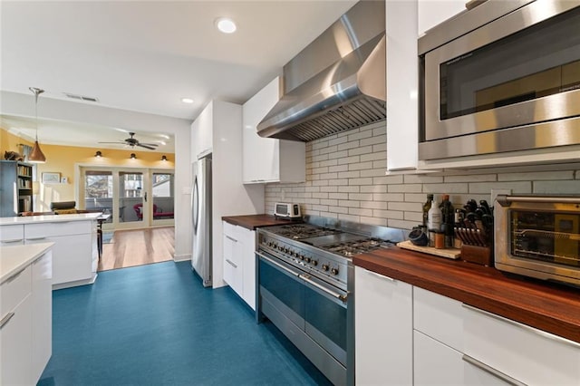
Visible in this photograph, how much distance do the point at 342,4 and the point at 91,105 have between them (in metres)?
4.06

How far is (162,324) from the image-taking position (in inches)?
92.6

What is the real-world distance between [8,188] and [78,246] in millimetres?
2774

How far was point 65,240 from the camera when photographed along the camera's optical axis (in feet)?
10.4

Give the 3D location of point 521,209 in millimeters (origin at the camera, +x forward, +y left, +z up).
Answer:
(920, -886, -64)

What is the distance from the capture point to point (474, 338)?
2.68ft

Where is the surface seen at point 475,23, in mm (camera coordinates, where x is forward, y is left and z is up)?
(981, -756, 693)

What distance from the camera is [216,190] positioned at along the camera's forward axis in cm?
319

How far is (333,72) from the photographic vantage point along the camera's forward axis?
66.7 inches

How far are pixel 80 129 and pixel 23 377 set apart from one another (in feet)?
17.7

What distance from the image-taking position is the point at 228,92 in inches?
127

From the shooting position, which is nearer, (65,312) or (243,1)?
(243,1)

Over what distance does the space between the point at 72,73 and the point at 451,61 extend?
3670 millimetres

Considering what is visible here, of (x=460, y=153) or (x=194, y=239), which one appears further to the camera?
(x=194, y=239)

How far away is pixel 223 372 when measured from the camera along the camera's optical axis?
5.65 feet

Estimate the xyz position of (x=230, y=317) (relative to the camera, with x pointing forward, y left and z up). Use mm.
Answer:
(2467, 609, -1278)

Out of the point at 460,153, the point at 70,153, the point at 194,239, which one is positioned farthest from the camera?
the point at 70,153

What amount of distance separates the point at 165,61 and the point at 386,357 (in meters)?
3.03

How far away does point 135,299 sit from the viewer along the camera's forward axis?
115 inches

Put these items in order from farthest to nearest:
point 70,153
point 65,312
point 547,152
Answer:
point 70,153
point 65,312
point 547,152

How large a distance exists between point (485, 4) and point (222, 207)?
3004mm

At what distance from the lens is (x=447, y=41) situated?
1.07 m

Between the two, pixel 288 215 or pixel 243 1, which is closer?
pixel 243 1
